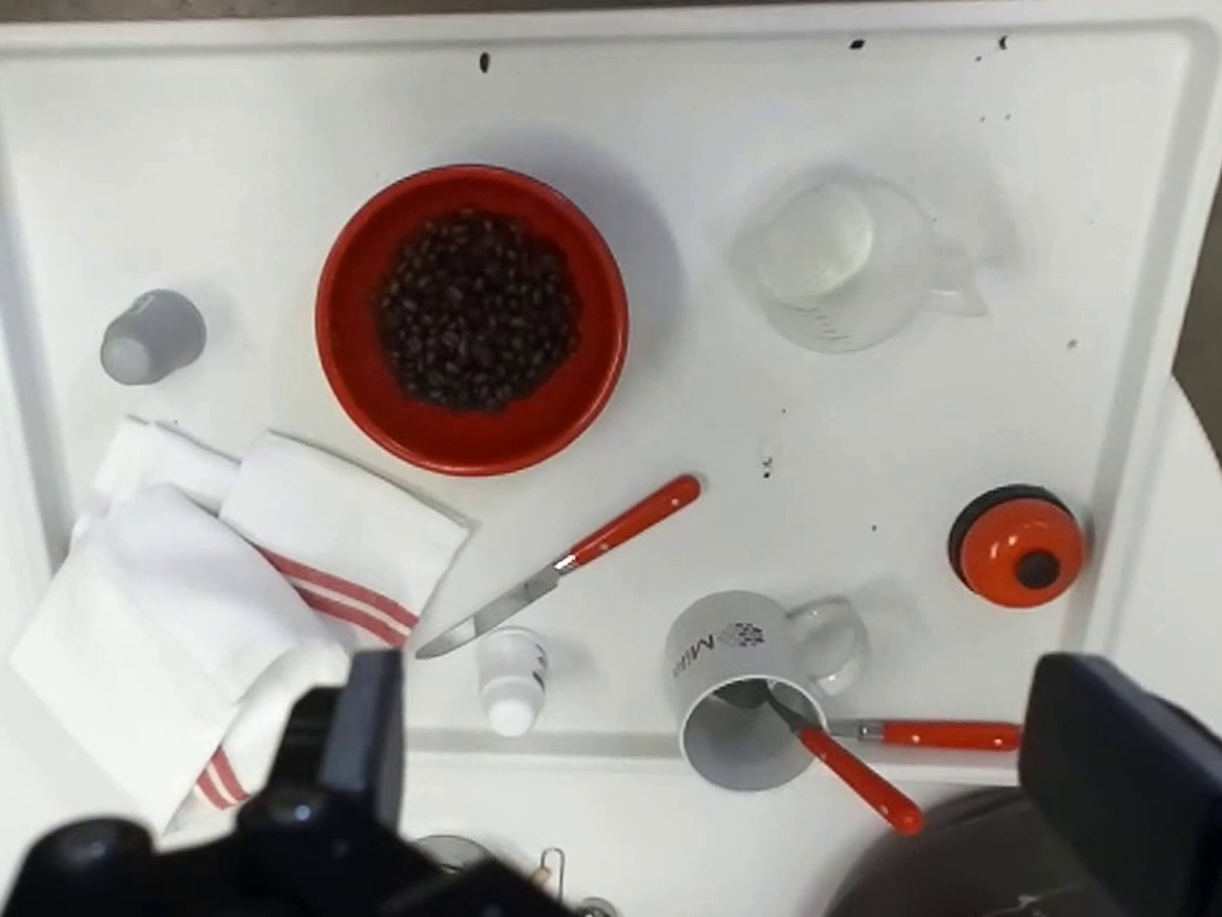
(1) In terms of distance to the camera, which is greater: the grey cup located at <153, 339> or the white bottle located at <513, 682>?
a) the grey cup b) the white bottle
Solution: b
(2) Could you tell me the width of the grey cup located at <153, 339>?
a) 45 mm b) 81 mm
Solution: a
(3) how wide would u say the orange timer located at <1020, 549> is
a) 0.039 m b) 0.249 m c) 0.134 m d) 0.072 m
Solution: d
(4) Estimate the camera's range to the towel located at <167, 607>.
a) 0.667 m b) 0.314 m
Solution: a
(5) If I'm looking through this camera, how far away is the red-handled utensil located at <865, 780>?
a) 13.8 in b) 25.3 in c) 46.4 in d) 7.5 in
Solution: b
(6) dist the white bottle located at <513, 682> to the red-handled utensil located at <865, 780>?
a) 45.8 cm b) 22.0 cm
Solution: b
